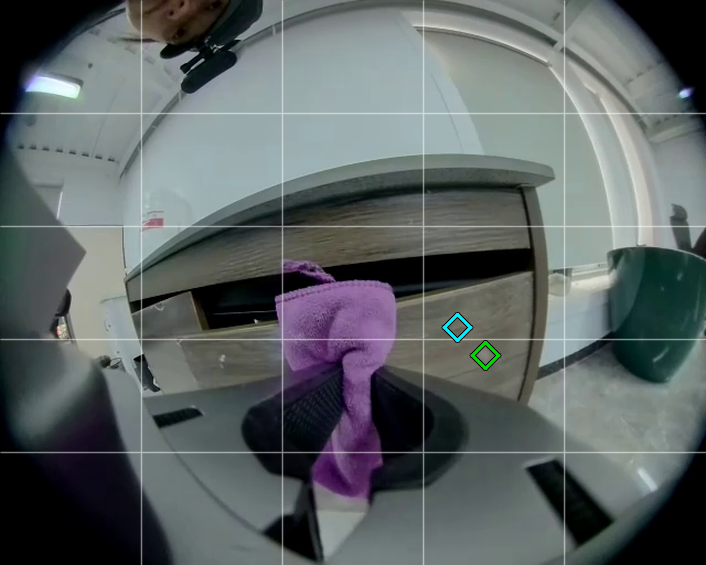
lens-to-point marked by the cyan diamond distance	4 inches
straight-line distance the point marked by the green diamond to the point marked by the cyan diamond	2 inches
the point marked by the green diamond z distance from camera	4 inches
